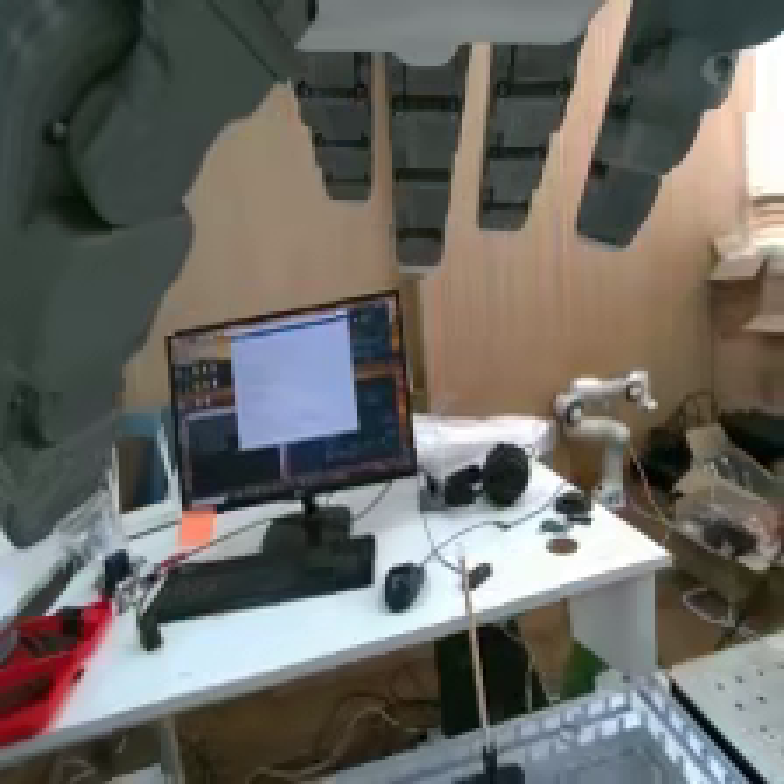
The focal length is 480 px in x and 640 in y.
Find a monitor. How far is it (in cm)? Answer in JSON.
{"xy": [299, 404], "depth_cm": 108.8}
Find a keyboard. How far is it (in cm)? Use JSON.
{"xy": [250, 582], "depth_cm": 93.3}
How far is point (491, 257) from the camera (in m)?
2.640
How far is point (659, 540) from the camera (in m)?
2.426
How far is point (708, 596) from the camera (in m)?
2.045
